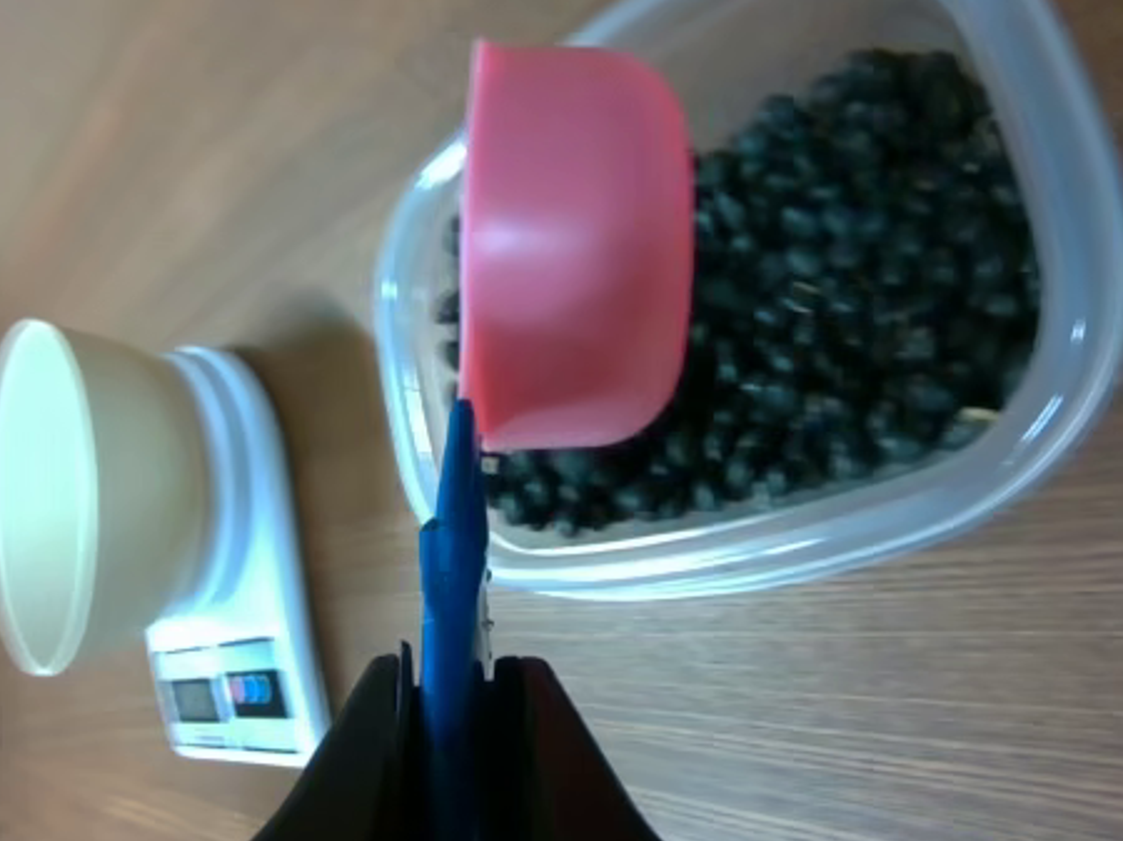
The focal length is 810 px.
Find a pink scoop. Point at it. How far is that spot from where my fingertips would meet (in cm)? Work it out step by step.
Where the fingertips would meet: pixel (464, 697), depth ≈ 9.5 cm
Pink scoop: pixel (577, 168), depth ≈ 12.6 cm
Forward = object depth - fingertip depth = 12.6 - 9.5 = 3.1 cm
Right of the fingertips ≈ 1.8 cm
Down from the fingertips ≈ -7.1 cm
Distance = √(forward² + right² + down²) = √(3.1² + 1.8² + (-7.1)²) = 8.0 cm
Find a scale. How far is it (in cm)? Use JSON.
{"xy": [243, 709], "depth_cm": 40.8}
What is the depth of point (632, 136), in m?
0.13
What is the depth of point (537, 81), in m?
0.13
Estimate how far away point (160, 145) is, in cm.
52.5
